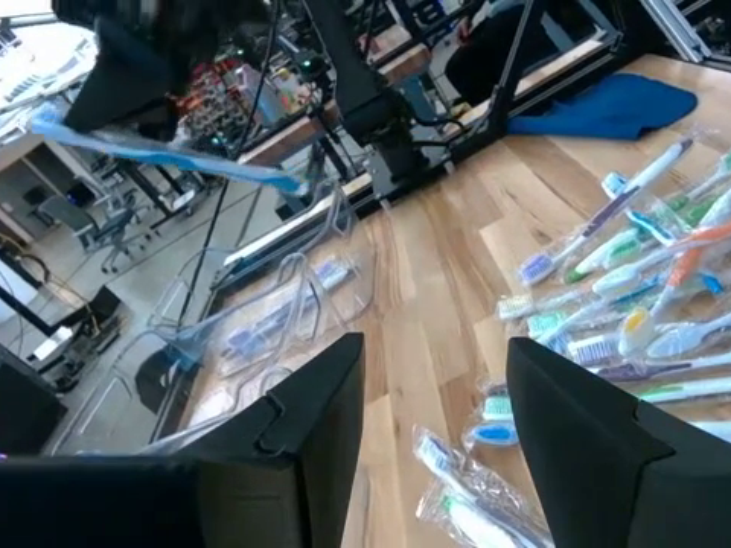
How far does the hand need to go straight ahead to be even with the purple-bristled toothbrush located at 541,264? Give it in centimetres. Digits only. 31.7
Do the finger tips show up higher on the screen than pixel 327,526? yes
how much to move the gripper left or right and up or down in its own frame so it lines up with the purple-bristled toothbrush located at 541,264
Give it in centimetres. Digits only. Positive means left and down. [-11.3, 8.1]
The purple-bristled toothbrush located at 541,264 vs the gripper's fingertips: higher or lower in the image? higher
